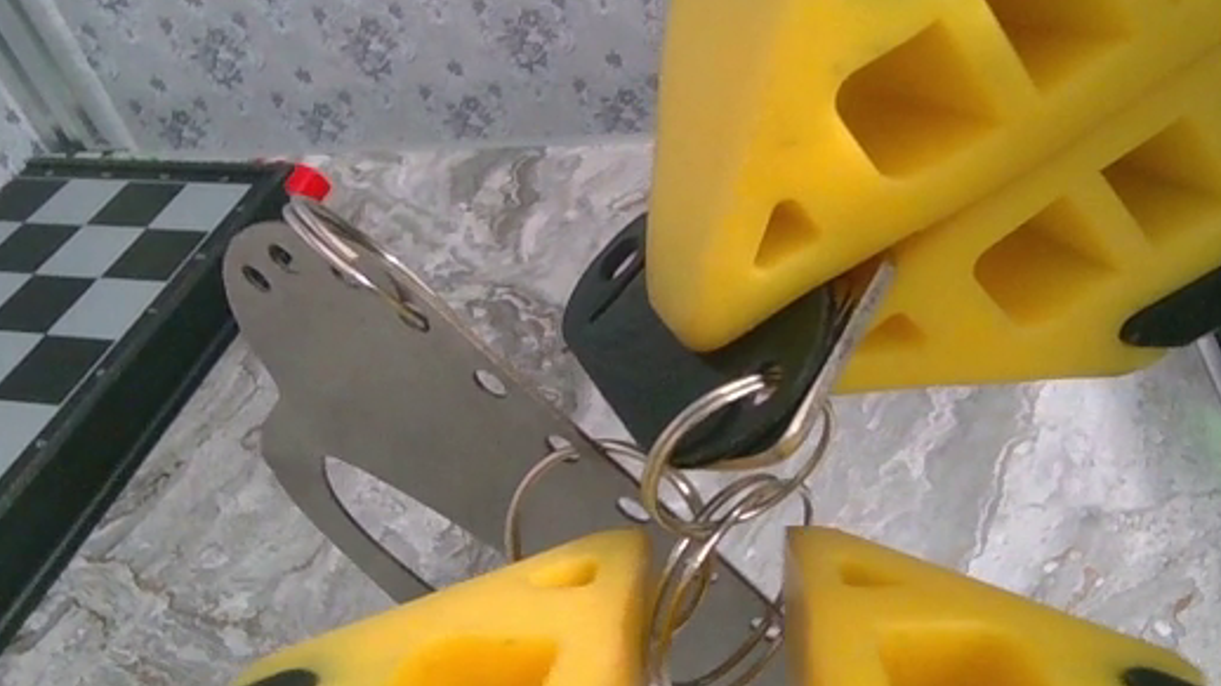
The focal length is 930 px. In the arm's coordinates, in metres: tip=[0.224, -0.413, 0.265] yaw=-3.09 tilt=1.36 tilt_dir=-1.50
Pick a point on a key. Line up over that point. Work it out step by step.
Key: at (644, 340)
Going straight down, the gripper lands at: (715, 582)
Offset right in the image ≈ -0.004 m
Offset up in the image ≈ 0.012 m
Image right, in the arm's axes = (cos(yaw), sin(yaw)) = (cos(-3.09), sin(-3.09)) = (-0.999, -0.052)
Image up, in the arm's axes = (-sin(yaw), cos(yaw)) = (0.052, -0.999)
Move = offset right × image right + offset up × image up = -0.004 × (-0.999, -0.052) + 0.012 × (0.052, -0.999) = (0.005, -0.012) m
Goal = tip + move = (0.224, -0.413) + (0.005, -0.012) = (0.229, -0.425) m
Length of the move = √(0.005² + (-0.012)²) = 0.013 m
Lined up already (within 0.02 m)? 0.013 < 0.02, so yes
